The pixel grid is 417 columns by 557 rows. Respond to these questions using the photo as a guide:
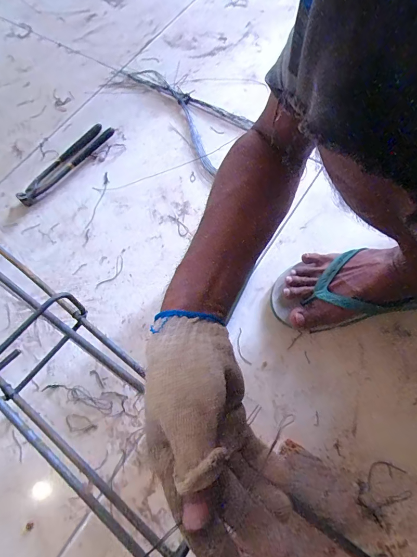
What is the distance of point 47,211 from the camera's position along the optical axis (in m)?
0.573

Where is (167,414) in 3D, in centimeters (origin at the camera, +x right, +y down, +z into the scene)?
(-2.7, 9.0, 21.6)

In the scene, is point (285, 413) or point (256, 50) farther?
point (256, 50)

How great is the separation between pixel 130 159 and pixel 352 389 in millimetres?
542

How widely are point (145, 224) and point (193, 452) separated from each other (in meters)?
0.425

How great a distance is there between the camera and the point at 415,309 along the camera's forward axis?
0.491 metres

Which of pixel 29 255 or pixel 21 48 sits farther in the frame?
pixel 21 48

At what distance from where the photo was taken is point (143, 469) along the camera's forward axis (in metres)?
0.431

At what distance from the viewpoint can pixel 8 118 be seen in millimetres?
595

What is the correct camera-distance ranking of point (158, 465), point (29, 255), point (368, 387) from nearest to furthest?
point (158, 465)
point (368, 387)
point (29, 255)

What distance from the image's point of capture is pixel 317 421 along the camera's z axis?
443 millimetres

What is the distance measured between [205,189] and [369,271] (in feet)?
1.002

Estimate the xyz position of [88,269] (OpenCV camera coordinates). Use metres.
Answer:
(-0.196, -0.014, 0.538)

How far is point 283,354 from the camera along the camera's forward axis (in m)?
0.480

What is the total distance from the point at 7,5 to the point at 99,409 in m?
0.797

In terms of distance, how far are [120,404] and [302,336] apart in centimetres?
27.9

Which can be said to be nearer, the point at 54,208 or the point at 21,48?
the point at 54,208

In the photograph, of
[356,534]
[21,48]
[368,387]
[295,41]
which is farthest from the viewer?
[21,48]

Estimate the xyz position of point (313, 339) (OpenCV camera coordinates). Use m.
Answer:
(0.154, 0.090, 0.484)

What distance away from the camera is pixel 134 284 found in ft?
1.725

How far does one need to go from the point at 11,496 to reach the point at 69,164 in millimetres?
510

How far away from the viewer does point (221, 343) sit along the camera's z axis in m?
0.267

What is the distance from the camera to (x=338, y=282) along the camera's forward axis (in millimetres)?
474
